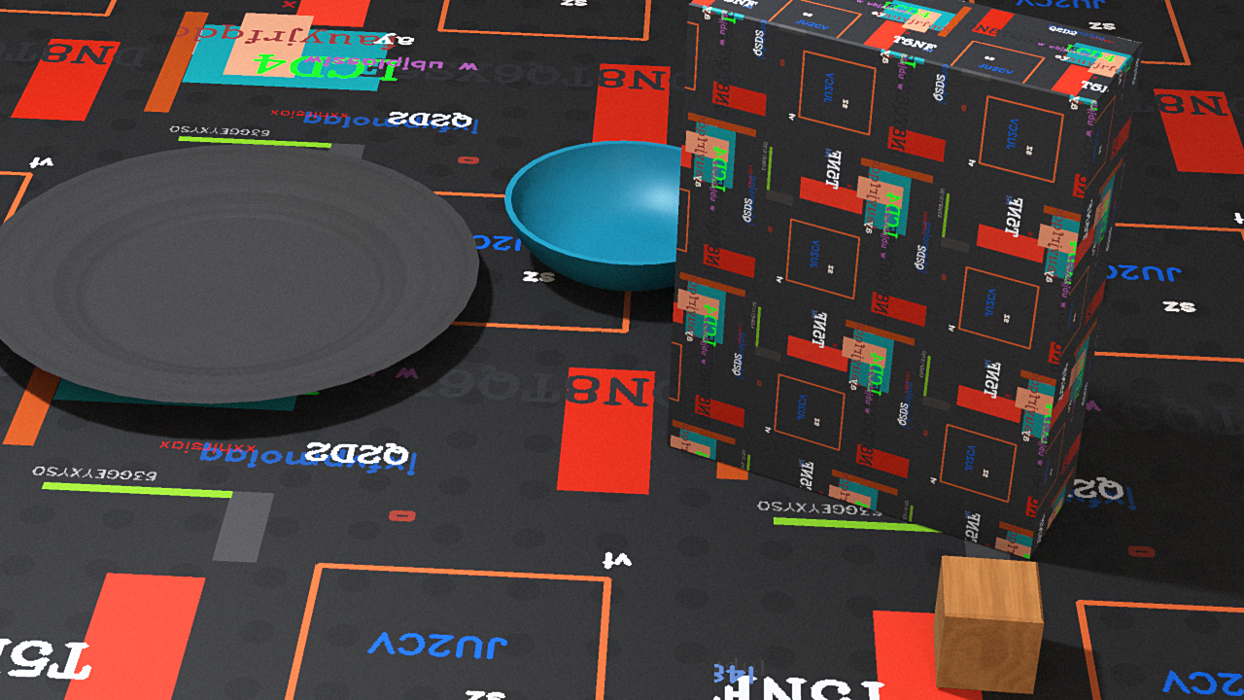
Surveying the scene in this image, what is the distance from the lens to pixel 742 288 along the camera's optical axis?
3.315 ft

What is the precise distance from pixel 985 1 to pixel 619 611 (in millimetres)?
598

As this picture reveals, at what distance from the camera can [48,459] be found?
3.436 ft

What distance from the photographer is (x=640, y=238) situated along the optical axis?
1205mm

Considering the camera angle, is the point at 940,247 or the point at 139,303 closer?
the point at 940,247

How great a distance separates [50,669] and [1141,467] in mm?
456

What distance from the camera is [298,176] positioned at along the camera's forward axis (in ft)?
4.025

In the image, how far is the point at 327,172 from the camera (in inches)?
48.33

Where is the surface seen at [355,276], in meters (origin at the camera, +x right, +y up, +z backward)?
(-0.123, 0.034, -1.168)

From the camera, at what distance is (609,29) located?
140.3 centimetres

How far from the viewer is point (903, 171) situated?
0.949m

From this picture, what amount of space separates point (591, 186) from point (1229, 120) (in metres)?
0.356

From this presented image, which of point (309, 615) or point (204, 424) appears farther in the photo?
point (204, 424)

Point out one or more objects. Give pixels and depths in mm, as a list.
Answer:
- bowl (602, 213): 1220 mm
- plate (231, 273): 1167 mm

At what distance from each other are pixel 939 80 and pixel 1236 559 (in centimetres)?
24.3

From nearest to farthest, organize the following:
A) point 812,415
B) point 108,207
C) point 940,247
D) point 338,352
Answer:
1. point 940,247
2. point 812,415
3. point 338,352
4. point 108,207

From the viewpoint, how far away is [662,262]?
1.133 m

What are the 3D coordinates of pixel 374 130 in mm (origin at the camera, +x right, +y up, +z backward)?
(-127, 112, -1296)
